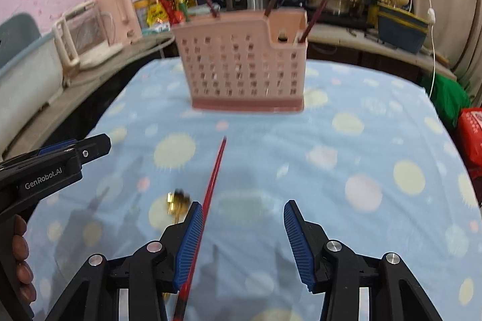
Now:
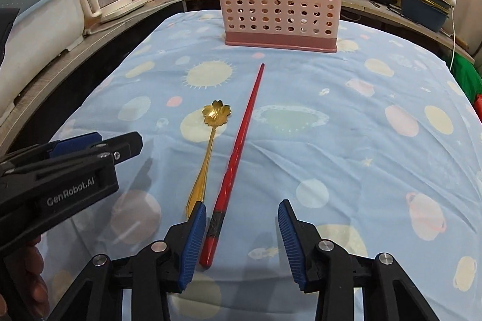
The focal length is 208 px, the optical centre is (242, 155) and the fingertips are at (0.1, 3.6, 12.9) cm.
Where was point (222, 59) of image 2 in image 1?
[187, 130]
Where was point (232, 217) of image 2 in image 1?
[193, 303]
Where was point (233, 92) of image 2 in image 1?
[195, 175]
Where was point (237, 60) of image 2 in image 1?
[201, 132]
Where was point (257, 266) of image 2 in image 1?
out of view
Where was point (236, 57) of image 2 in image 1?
[201, 128]
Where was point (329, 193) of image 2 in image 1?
[274, 284]
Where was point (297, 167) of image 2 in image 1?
[247, 260]
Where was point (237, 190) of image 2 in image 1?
[196, 281]
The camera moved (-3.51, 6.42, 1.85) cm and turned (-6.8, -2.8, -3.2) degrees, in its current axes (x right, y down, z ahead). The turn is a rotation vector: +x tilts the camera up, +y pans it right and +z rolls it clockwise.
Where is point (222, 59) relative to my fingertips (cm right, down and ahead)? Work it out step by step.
Same point in image 1: (187, 130)
Lens distortion: too large to triangulate
Depth ≈ 27.9 cm
Right of the camera ≈ -3.0 cm
Down from the camera ≈ -14.2 cm
Offset = (right, down, depth) − fingertips = (-3.0, -14.2, 27.9) − (0.1, 3.6, 12.9) = (-3.1, -17.8, 15.0) cm
Between the fingers? no
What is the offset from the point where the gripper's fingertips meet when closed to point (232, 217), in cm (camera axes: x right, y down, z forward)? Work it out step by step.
Same point in image 1: (193, 303)
Lens distortion: too large to triangulate
Depth ≈ 14.2 cm
Right of the camera ≈ -0.7 cm
Down from the camera ≈ 4.4 cm
Offset = (right, down, depth) − fingertips = (-0.7, 4.4, 14.2) − (0.1, 3.6, 12.9) = (-0.8, 0.8, 1.3) cm
Between the fingers? maybe
